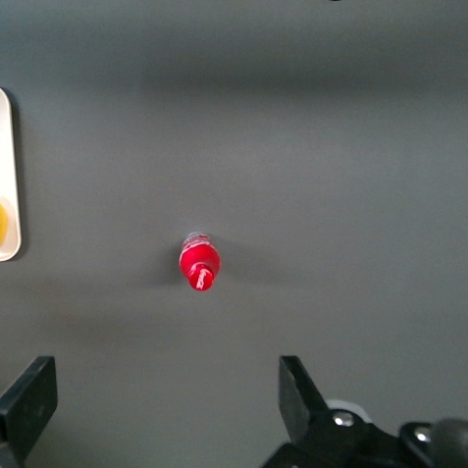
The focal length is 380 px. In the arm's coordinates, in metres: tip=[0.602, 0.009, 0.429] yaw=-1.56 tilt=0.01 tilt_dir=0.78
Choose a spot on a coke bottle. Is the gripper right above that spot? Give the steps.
Coke bottle: pixel (199, 263)
Spot straight below the gripper: (184, 234)
Offset right in the image ≈ 0.019 m
Offset up in the image ≈ -0.012 m
Image right, in the arm's axes = (cos(yaw), sin(yaw)) = (cos(-1.56), sin(-1.56)) = (0.011, -1.000)
Image up, in the arm's axes = (-sin(yaw), cos(yaw)) = (1.000, 0.011)
Move = offset right × image right + offset up × image up = 0.019 × (0.011, -1.000) + (-0.012) × (1.000, 0.011) = (-0.012, -0.019) m
Target = tip + move = (0.602, 0.009) + (-0.012, -0.019) = (0.590, -0.010) m
Distance to move = √((-0.012)² + (-0.019)²) = 0.022 m
Lined up (within 0.02 m)? 0.022 ≥ 0.02, so no
